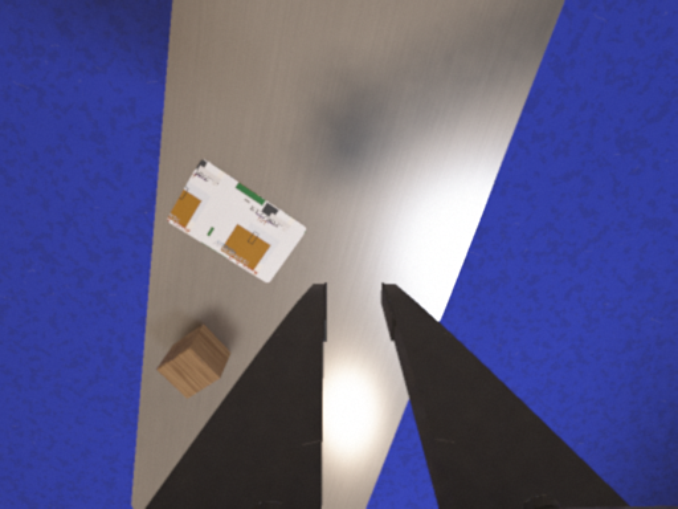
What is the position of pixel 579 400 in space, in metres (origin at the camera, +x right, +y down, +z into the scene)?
(0.208, 0.127, 0.341)

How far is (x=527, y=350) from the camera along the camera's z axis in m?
0.32

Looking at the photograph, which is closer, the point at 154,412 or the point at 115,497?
the point at 154,412

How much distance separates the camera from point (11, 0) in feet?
0.77

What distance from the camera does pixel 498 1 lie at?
0.764 ft

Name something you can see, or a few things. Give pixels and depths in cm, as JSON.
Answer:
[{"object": "cube", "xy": [195, 362], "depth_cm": 28.6}, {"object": "card", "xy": [236, 222], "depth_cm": 28.2}]

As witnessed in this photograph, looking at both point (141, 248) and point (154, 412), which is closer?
point (141, 248)

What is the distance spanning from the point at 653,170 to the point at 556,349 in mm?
149

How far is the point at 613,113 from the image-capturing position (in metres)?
0.26

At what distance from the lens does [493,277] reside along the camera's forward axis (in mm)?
298

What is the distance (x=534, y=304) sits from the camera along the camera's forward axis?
30.7cm

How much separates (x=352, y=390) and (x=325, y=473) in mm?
101

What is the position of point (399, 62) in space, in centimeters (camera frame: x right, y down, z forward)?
(3.8, -11.9, 24.5)

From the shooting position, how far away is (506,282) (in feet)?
0.98

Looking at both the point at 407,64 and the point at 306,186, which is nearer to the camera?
the point at 407,64

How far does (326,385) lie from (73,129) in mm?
265

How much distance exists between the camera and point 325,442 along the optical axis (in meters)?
0.36

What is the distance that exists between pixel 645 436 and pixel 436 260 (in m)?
0.27
